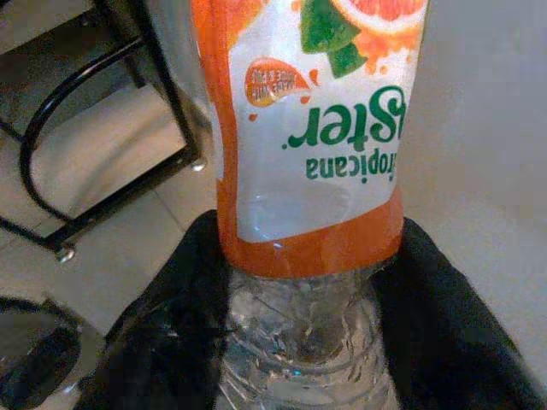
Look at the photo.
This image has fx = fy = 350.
Q1. Depth estimate for the spot at pixel x=198, y=23, please.
[A] 60 millimetres [B] 91 millimetres
A1. A

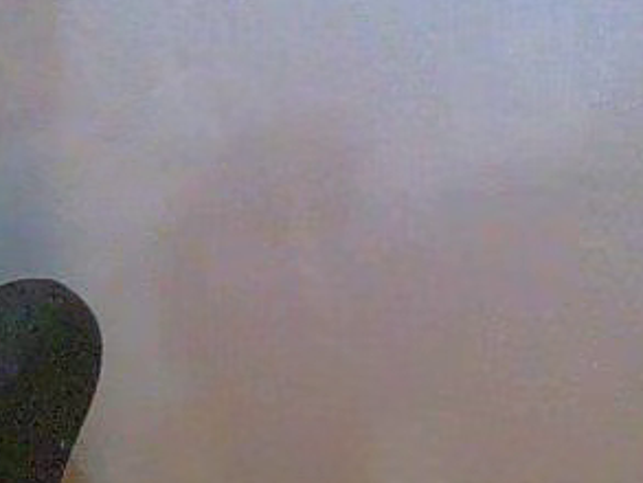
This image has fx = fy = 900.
Q2. Depth estimate for the spot at pixel x=172, y=211, please.
[A] 366 millimetres [B] 245 millimetres
A2. A

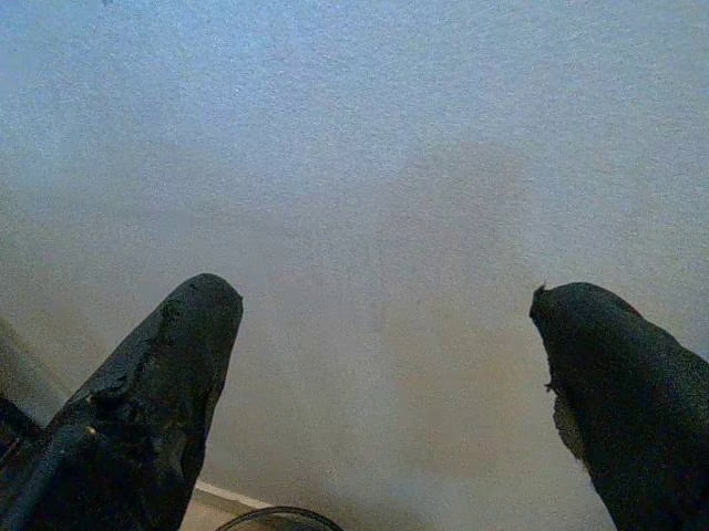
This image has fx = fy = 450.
Q3. Depth estimate for the spot at pixel x=58, y=23, please.
[A] 803 millimetres [B] 125 millimetres [C] 432 millimetres [D] 232 millimetres
A3. D

